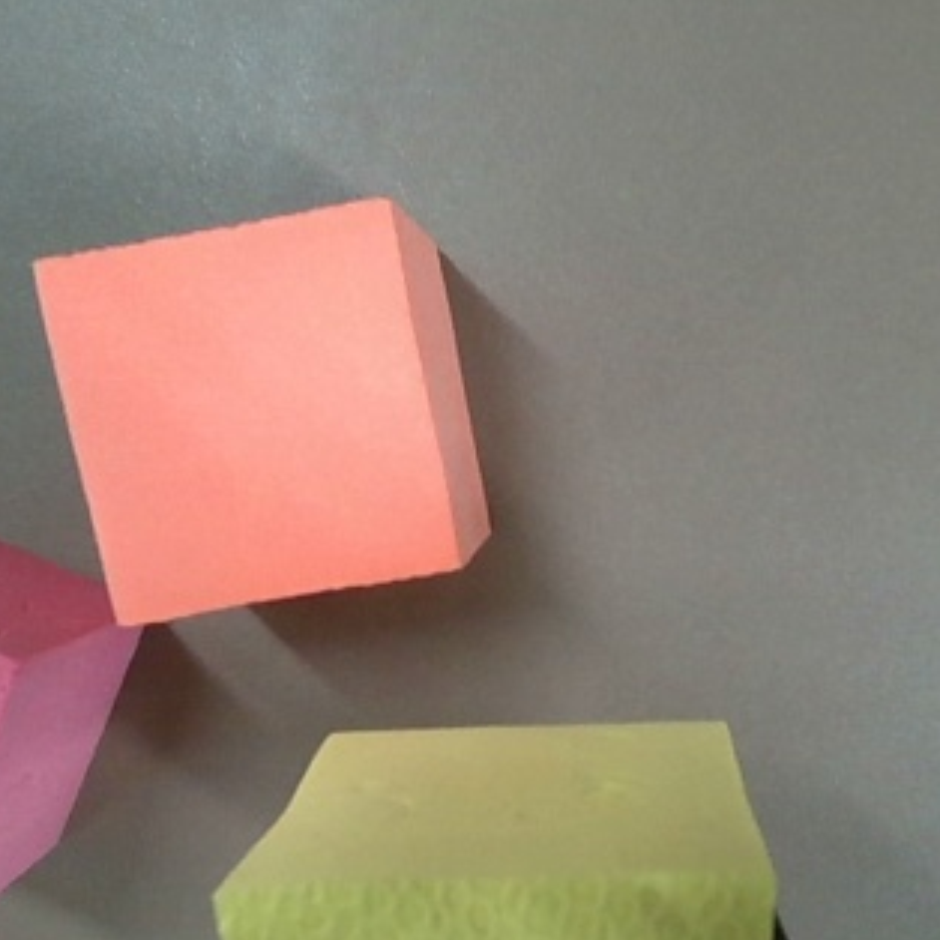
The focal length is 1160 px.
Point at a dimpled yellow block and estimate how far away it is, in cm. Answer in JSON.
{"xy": [495, 938], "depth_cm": 12.1}
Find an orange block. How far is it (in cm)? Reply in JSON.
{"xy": [261, 384], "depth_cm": 19.0}
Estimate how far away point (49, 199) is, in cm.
24.5
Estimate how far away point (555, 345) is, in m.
0.248
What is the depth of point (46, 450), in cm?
25.1
